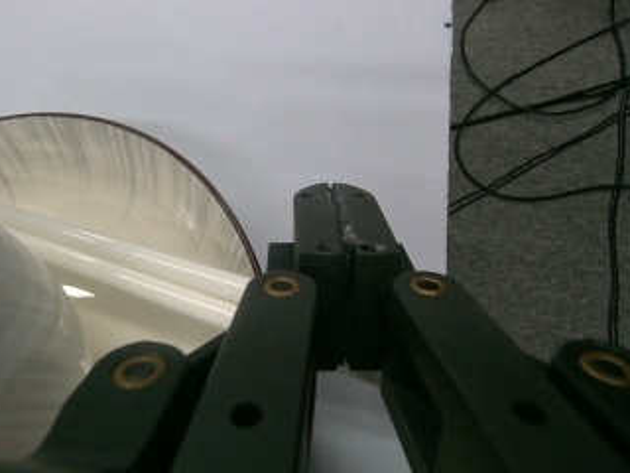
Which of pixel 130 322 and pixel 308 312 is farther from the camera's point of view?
pixel 130 322

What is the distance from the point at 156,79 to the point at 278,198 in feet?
0.263

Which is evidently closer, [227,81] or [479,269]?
[227,81]

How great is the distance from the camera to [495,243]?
0.819m

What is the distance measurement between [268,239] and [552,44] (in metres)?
1.064

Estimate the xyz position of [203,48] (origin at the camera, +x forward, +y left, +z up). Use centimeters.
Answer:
(18.3, 4.8, 8.1)

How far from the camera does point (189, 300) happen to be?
118 mm

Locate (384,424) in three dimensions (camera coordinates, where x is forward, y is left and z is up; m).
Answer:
(0.123, -0.020, -0.054)

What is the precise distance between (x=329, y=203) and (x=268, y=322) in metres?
0.044

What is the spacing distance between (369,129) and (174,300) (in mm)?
92

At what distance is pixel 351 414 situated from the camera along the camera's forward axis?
0.125 m

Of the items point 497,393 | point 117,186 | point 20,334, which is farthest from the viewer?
point 117,186

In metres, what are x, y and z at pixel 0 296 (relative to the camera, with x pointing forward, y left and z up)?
(0.081, 0.061, -0.012)

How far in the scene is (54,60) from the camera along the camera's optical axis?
19.2 cm

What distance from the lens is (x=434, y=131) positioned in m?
0.156

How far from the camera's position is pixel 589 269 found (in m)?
0.781

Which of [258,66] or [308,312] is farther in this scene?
[258,66]

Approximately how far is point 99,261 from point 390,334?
0.089 metres

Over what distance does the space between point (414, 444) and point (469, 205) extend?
0.837m

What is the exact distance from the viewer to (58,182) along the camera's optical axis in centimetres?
15.0

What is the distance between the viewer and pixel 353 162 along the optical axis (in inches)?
6.09

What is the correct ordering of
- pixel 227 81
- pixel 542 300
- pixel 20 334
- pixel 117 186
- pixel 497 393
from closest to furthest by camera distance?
1. pixel 497 393
2. pixel 20 334
3. pixel 117 186
4. pixel 227 81
5. pixel 542 300

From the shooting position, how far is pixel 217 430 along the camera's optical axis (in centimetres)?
4.8
